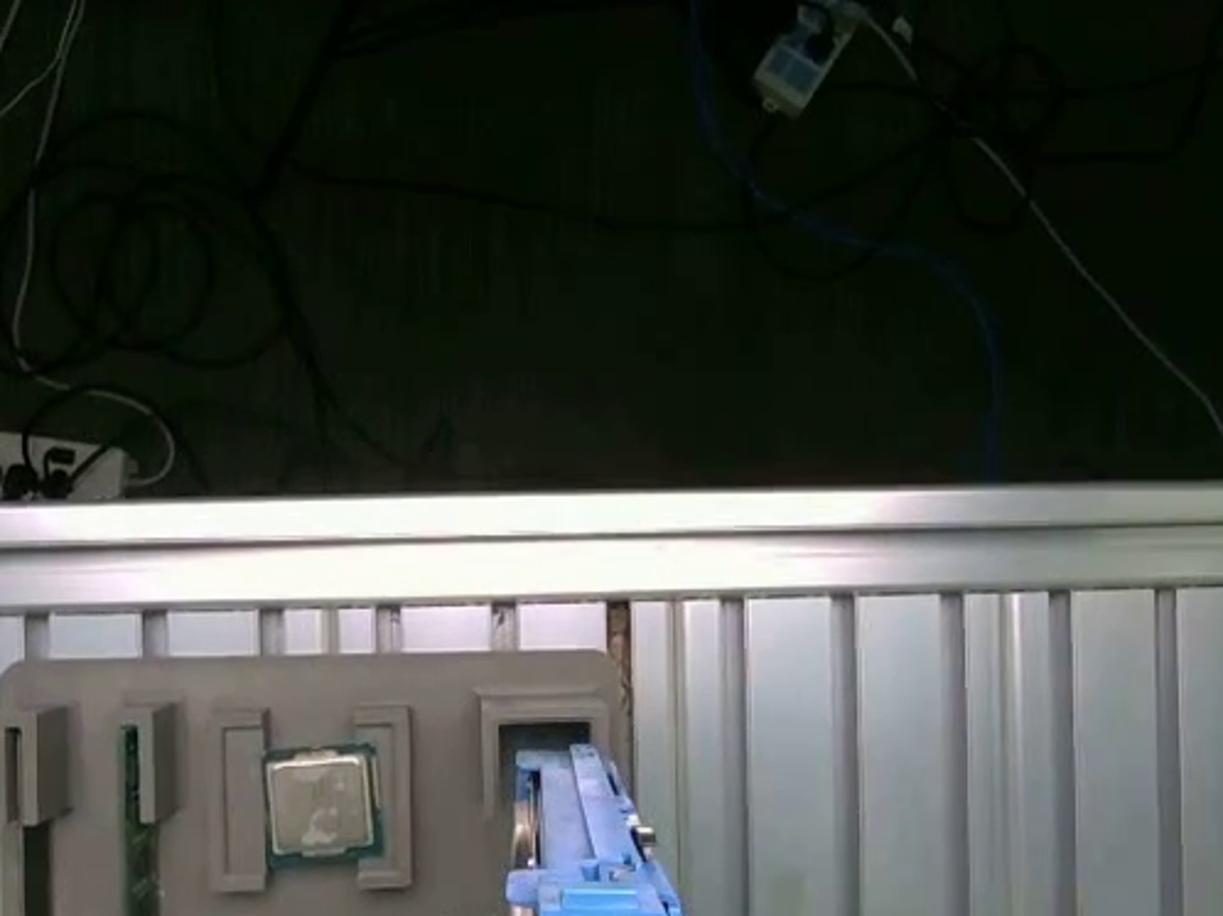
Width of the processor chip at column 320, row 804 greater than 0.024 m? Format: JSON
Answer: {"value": true}
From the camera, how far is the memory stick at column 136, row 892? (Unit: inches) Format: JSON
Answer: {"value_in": 11.9}
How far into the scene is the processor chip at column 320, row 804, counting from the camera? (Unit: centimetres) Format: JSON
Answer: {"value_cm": 31.2}
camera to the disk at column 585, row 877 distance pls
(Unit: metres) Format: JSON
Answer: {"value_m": 0.158}
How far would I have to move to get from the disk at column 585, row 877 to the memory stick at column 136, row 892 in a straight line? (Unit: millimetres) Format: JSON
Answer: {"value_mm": 202}
